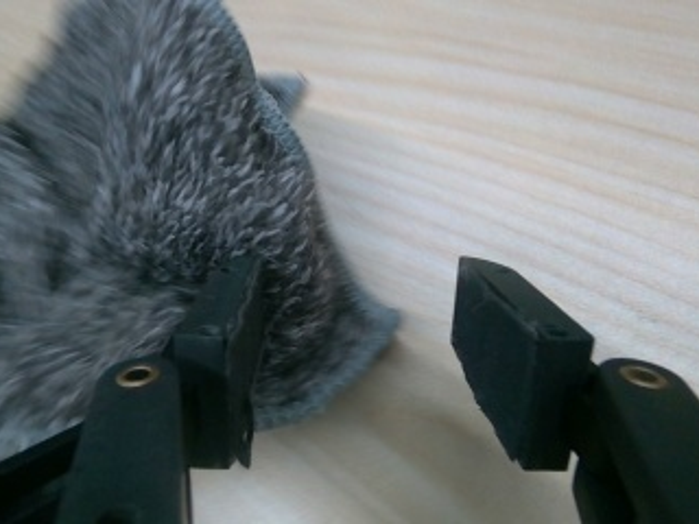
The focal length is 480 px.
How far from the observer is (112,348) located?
0.126m

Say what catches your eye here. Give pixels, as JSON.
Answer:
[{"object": "towel", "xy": [129, 219]}]

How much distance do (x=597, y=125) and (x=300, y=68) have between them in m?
0.109

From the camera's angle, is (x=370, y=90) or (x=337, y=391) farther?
(x=370, y=90)

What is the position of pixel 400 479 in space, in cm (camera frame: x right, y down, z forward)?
(1.3, 5.5, 12.0)

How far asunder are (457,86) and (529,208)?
0.179 ft

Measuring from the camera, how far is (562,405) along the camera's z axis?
7.4 centimetres

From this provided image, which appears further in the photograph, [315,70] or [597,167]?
[315,70]

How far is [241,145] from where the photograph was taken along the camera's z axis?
12.0cm

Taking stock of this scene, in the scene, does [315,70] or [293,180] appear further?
[315,70]

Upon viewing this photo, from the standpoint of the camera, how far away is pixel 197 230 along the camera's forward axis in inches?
5.04

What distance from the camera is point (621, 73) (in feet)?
0.529

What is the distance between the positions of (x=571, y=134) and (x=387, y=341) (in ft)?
0.292

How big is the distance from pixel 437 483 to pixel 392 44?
0.507 feet

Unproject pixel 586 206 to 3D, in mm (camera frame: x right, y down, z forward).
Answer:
(69, -16, 143)

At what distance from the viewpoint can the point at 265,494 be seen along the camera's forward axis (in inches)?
4.87

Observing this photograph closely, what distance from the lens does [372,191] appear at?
0.158 metres

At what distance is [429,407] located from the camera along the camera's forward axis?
12.7cm
